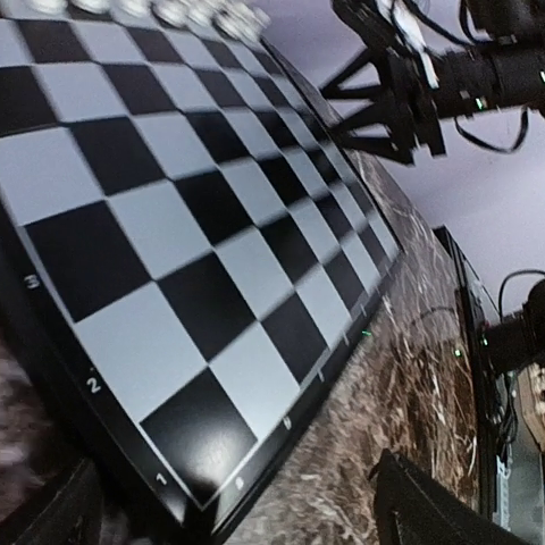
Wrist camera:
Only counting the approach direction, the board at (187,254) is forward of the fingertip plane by 2.6 inches.
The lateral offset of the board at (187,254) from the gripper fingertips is 0.7 inches left.
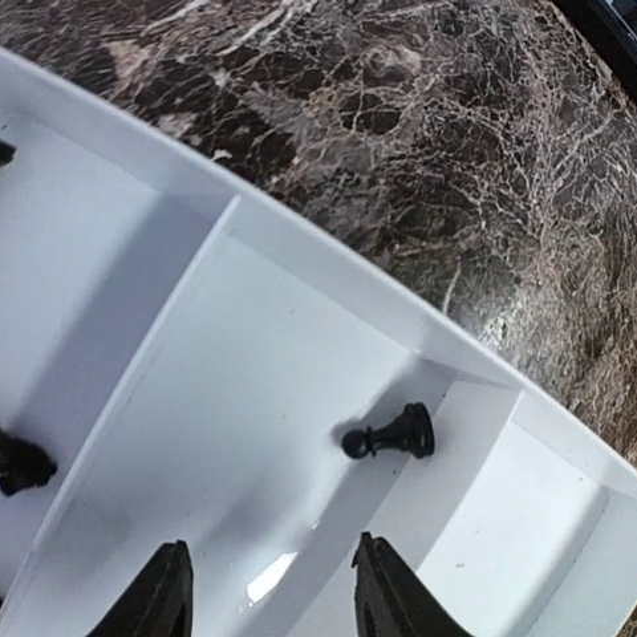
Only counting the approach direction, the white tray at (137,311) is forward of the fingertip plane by 1.7 inches.
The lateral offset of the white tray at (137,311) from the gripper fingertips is 1.4 inches left.
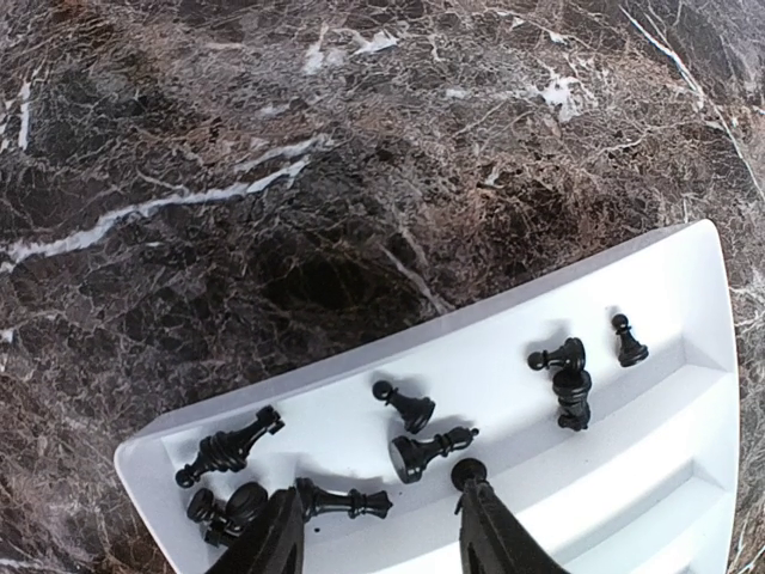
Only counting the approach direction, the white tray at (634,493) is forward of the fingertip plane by 2.1 inches.
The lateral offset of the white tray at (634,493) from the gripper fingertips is 5.6 inches right.
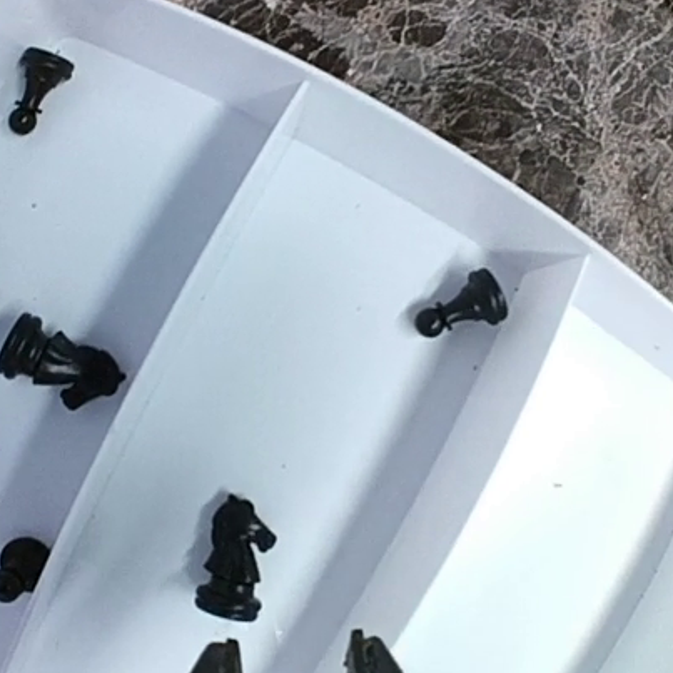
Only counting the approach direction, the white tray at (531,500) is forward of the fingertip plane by 2.5 inches.
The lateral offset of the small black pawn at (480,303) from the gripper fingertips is 2.0 inches right.
